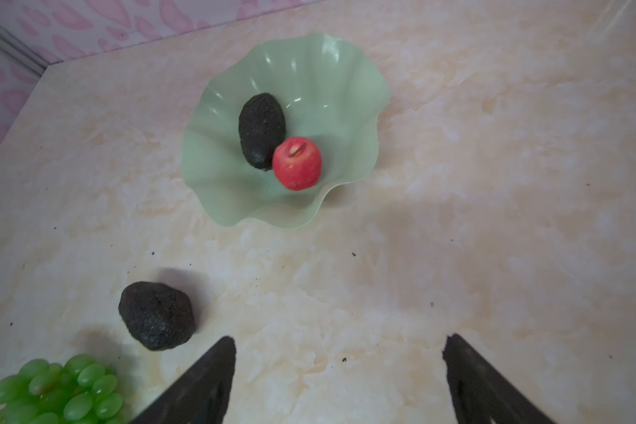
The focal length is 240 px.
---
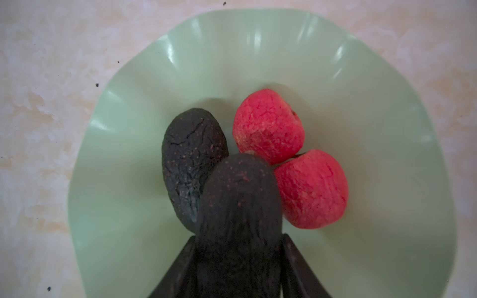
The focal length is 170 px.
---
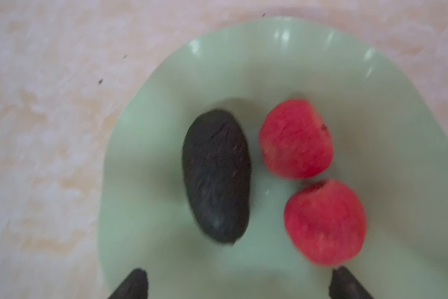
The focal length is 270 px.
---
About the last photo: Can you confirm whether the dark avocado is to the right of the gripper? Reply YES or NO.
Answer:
NO
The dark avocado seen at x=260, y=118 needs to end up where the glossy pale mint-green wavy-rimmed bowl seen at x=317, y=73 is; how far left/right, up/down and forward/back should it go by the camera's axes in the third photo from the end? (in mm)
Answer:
right by 62 millimetres, up by 61 millimetres, forward by 23 millimetres
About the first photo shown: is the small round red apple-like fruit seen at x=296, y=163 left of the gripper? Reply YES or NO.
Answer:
YES
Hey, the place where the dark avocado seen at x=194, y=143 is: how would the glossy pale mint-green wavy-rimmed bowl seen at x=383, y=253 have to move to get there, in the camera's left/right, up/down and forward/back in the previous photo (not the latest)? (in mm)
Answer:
left by 118 millimetres, up by 63 millimetres, forward by 15 millimetres
